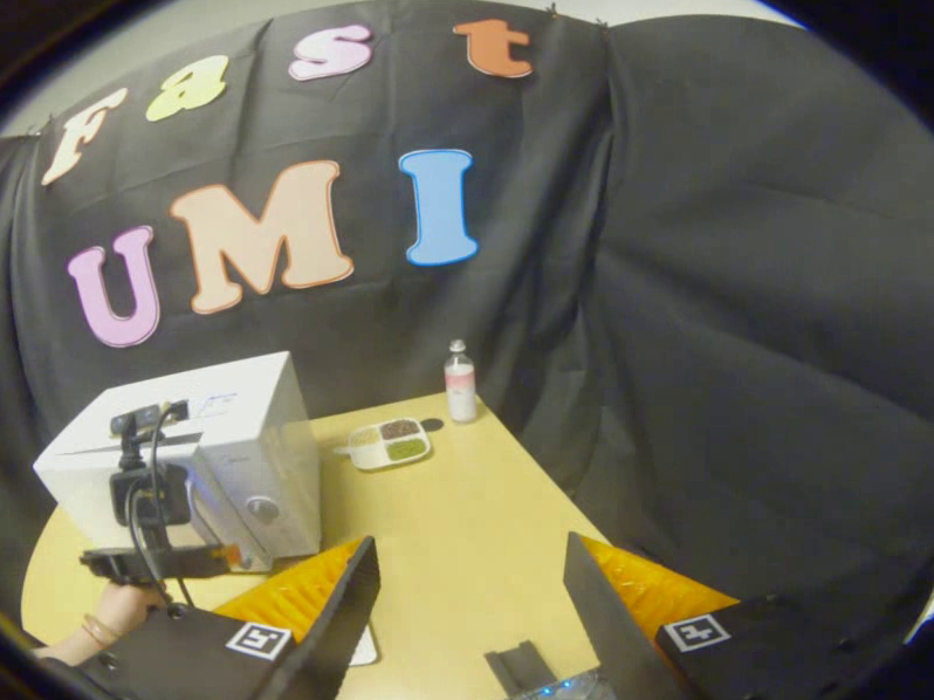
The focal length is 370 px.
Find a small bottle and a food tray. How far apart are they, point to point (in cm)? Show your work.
Small bottle: pixel (459, 368), depth: about 72.8 cm
Food tray: pixel (391, 444), depth: about 72.1 cm
Gap across the image: about 21.8 cm
Depth gap = 72.8 - 72.1 = 0.7 cm
Total distance = sqrt(gap across the image^2 + depth gap^2) = sqrt(21.8^2 + 0.7^2) = 21.8 cm
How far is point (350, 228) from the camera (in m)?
0.66
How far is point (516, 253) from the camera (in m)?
0.79
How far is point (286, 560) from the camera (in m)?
0.45
